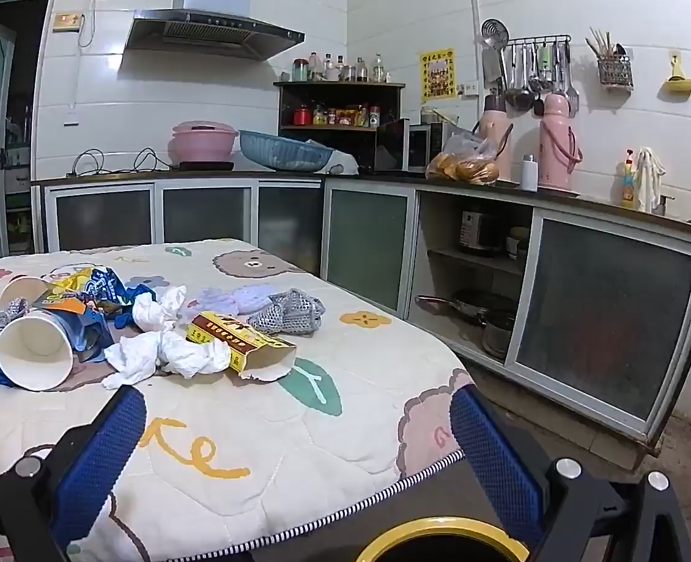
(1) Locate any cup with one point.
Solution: x=33, y=350
